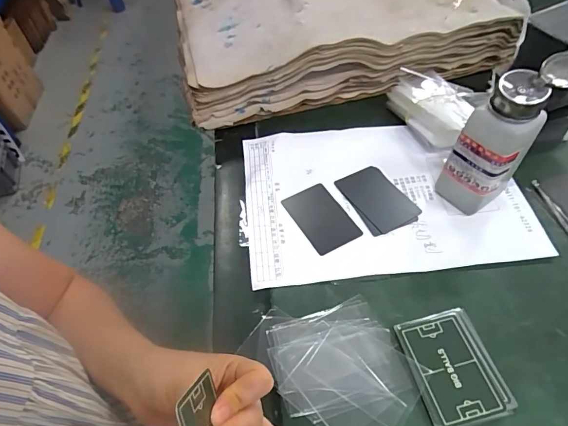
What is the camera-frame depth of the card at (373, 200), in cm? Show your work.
Edges: (358, 171), (401, 227)
Actual span across the line of sight ≈ 7.7 cm
Span in pixels = sqrt((401 - 358)^2 + (227 - 171)^2) = 71 px
Focal length ≈ 370 px
Distance = focal length * actual span / span in pixels = 370 * 7.7 / 71 = 40.1 cm
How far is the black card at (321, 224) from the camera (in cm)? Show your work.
Edges: (301, 191), (342, 246)
Actual span across the line of sight ≈ 7.4 cm
Span in pixels = sqrt((342 - 301)^2 + (246 - 191)^2) = 69 px
Distance = focal length * actual span / span in pixels = 370 * 7.4 / 69 = 39.7 cm
